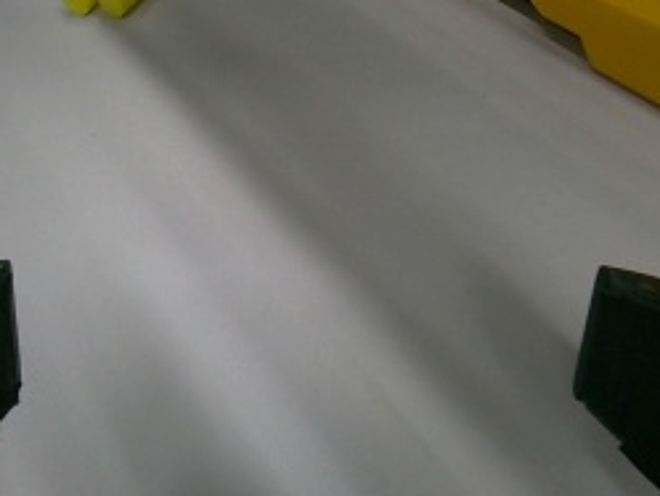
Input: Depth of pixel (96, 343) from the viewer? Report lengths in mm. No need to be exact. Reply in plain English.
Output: Pixel (96, 343) sits about 141 millimeters away.
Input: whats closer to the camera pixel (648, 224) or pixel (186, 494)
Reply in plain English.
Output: The nearer one is pixel (186, 494).
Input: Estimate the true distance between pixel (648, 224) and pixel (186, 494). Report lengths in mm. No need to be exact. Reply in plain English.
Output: Estimated: 140 millimeters.
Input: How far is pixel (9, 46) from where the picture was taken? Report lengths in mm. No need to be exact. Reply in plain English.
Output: 211 millimeters from the camera.
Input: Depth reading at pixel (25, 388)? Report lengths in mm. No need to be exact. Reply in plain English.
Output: Depth: 133 millimeters.
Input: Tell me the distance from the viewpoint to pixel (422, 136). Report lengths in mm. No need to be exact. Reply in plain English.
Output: Around 189 millimeters.
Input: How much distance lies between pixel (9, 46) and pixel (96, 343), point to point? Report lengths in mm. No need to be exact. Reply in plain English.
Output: Around 144 millimeters.
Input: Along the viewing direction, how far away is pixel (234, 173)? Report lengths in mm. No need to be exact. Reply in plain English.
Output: Looks like 177 millimeters.
